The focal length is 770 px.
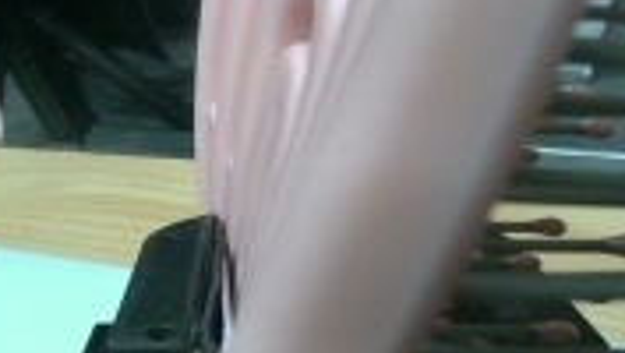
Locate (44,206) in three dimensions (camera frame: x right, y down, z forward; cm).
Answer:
(-16.2, 1.8, 45.0)

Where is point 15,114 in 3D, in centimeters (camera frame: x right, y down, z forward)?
(-58.3, -12.2, 147.6)

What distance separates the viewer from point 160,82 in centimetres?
149.4

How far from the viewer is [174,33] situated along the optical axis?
4.891 feet

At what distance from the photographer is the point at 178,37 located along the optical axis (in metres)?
1.495

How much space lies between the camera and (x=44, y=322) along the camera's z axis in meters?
0.351

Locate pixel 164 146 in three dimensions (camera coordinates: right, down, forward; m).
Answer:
(-0.286, -0.057, 1.466)

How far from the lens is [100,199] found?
44.2 centimetres

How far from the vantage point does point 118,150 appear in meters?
1.501

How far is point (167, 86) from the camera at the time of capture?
4.875ft

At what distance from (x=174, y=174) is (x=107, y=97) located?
1.161m

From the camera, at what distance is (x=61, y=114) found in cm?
149.6

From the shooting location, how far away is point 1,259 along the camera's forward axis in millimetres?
393
